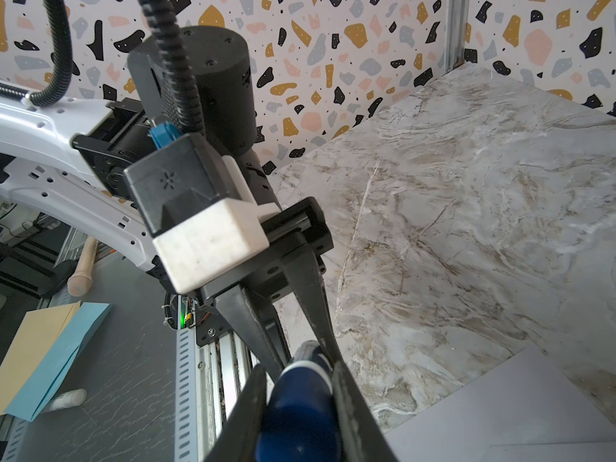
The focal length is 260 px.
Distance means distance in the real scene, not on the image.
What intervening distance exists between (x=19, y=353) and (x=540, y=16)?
1255 millimetres

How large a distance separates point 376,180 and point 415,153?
0.100 meters

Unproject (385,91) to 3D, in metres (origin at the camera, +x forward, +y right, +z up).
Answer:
(0.722, 0.213, 0.361)

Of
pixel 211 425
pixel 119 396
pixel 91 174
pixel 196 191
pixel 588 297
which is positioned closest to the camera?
pixel 196 191

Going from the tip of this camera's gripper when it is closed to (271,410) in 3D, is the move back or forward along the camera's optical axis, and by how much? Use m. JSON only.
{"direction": "back", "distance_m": 0.017}

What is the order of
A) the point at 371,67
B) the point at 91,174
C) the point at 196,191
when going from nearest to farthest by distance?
the point at 196,191 → the point at 91,174 → the point at 371,67

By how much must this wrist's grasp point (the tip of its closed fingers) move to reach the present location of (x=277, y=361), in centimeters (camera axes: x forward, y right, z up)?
(5.2, -1.3, -1.9)

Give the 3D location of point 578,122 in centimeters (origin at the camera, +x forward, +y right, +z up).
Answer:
(46.9, 47.3, 17.9)

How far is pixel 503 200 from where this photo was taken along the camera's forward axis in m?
0.431

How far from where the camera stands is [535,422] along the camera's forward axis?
0.281 m

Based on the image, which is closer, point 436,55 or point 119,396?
point 119,396

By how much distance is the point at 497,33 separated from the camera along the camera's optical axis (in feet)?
1.940

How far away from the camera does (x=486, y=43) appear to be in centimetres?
62.5

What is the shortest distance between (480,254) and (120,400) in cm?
63.9

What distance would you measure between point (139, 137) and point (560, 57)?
72.2cm

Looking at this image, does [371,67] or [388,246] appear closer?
[388,246]

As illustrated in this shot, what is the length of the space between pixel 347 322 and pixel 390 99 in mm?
613

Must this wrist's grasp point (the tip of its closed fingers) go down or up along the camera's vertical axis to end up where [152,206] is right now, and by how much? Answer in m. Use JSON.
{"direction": "up", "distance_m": 0.057}

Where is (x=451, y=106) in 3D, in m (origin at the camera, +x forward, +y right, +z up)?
(0.599, 0.325, 0.266)

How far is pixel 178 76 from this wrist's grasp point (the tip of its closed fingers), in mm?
117

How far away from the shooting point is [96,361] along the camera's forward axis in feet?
1.682

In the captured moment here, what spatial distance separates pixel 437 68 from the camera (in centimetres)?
72.6

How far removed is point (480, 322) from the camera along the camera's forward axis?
0.347 metres

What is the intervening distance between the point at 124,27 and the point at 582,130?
2.744ft

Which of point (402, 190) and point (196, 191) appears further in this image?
point (402, 190)

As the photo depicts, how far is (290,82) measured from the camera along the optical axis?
0.627m

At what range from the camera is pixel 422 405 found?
0.317m
